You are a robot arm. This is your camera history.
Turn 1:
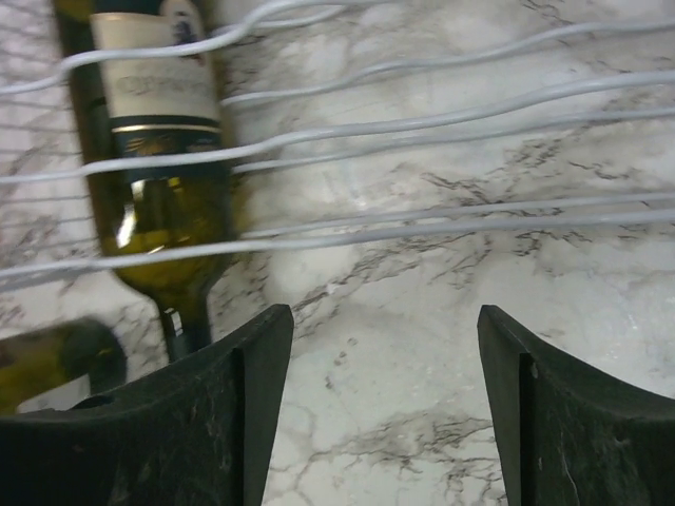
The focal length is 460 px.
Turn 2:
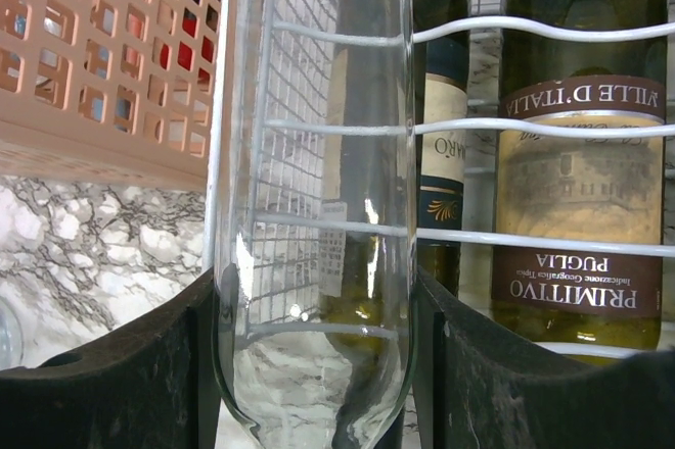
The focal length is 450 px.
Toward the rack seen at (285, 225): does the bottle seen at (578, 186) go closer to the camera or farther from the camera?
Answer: Closer
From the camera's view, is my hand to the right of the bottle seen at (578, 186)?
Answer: No
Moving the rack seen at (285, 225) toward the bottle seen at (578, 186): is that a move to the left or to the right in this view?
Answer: Right
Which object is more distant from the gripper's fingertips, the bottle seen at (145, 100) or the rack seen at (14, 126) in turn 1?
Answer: The rack
